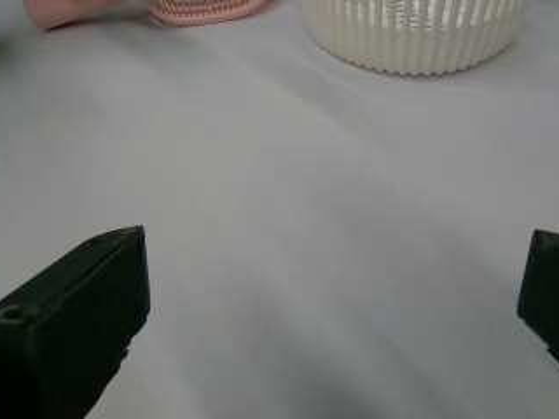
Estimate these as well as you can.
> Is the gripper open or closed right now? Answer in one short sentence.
The gripper is open, with its two jaws wide apart.
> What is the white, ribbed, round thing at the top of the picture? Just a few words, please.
A white plastic basket
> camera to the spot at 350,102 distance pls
Around 8.7in.
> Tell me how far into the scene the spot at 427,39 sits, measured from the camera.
Estimated at 8.0in.
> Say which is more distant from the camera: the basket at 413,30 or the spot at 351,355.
I think the basket at 413,30.
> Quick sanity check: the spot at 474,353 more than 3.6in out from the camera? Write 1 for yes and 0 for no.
1
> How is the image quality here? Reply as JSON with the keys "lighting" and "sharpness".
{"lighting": "dim and soft", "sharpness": "slightly soft and grainy"}
